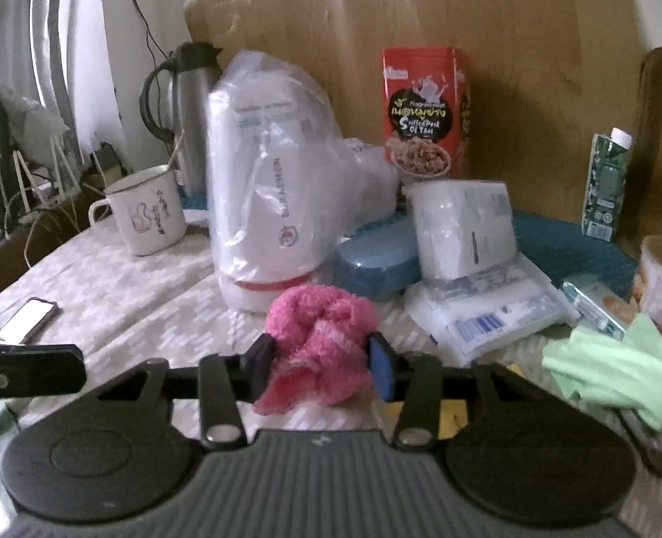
camera depth of the blue case (centimeters) ... 20.0
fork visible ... no
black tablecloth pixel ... not visible
the red snack box seen at (427, 112) to the point at (363, 348) straight line (centimeters) ... 26.0
sensor-to-patterned tablecloth seen at (123, 288) distance (centimeters) ... 25.9
